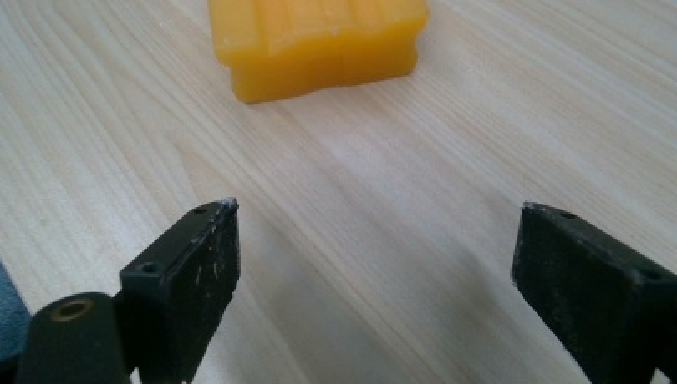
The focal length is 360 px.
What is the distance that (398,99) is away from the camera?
14.1cm

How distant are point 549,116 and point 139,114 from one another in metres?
0.158

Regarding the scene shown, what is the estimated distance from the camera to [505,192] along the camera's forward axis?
4.97 inches

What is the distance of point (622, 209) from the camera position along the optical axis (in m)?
0.123

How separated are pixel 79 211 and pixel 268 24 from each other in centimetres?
9.3

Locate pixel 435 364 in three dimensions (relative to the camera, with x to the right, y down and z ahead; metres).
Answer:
(0.029, 0.051, 0.107)

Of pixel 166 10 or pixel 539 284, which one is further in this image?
pixel 166 10

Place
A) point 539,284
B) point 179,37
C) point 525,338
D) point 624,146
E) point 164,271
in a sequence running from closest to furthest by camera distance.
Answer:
1. point 164,271
2. point 539,284
3. point 525,338
4. point 624,146
5. point 179,37

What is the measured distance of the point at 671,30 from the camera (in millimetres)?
152

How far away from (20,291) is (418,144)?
0.143 metres

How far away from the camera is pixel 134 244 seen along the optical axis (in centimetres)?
12.3

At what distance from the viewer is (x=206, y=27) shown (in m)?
0.157

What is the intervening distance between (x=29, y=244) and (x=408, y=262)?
0.129 meters

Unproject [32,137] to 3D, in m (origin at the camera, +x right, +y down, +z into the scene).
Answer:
(-0.118, -0.021, 0.139)

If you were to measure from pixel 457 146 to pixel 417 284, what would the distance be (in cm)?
5.3

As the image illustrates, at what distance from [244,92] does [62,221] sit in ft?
0.257

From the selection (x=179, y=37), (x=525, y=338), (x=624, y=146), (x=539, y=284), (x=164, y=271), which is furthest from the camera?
(x=179, y=37)

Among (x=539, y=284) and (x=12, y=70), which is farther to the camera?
(x=12, y=70)

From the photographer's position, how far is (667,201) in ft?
0.407

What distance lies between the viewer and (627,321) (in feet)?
0.200

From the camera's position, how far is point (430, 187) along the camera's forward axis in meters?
0.127

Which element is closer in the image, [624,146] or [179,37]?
[624,146]

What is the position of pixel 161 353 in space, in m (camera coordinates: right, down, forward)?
(-0.031, 0.028, 0.064)
